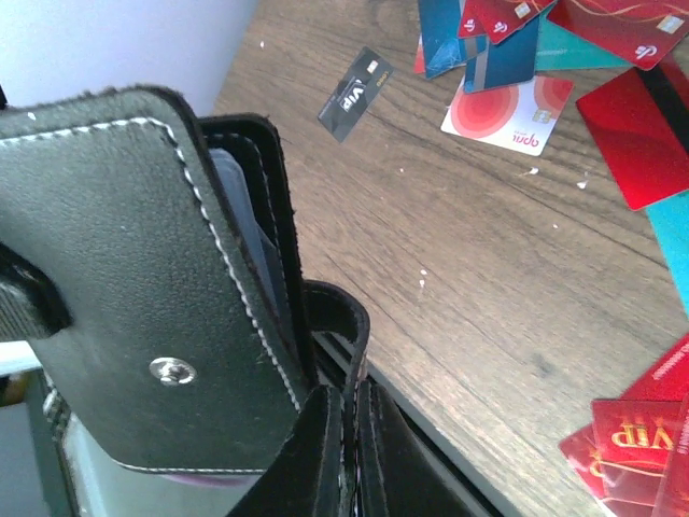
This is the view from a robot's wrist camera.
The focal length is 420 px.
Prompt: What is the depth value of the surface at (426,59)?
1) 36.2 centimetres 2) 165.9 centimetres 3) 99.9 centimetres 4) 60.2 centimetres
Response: 1

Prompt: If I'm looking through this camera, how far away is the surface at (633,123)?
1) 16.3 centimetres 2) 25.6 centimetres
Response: 2

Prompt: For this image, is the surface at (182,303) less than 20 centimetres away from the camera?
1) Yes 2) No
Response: 1

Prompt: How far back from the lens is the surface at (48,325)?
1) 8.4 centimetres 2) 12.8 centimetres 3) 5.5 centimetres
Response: 1

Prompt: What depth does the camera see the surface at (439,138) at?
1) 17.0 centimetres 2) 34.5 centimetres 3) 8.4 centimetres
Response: 2

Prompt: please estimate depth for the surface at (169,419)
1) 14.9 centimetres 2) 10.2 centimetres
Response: 2

